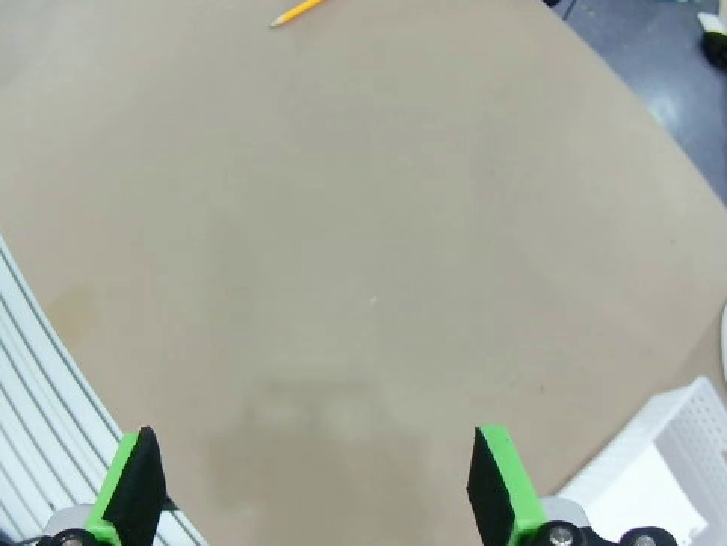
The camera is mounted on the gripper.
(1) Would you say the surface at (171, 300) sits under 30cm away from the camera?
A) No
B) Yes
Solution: A
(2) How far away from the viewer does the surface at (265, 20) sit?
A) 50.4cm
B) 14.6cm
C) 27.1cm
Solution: A
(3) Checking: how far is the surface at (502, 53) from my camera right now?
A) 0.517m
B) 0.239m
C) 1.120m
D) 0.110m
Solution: A
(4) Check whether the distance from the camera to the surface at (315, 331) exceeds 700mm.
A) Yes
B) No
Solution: B
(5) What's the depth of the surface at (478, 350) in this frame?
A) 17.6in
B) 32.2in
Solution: A
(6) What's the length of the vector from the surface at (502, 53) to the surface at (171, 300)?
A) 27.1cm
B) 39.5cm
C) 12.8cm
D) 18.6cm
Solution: B
